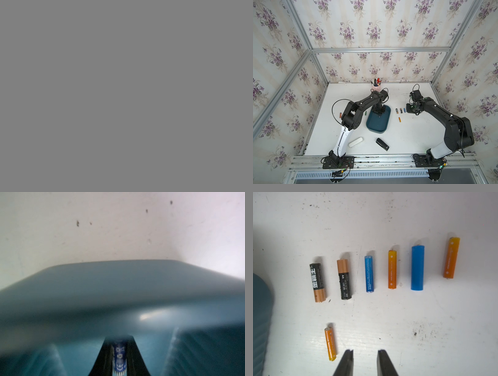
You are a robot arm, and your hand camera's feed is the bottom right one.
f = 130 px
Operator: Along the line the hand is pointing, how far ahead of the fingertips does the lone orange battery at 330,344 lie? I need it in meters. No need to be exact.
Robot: Approx. 0.06 m.
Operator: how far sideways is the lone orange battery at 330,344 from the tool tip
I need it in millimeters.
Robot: From here, 45 mm to the left.
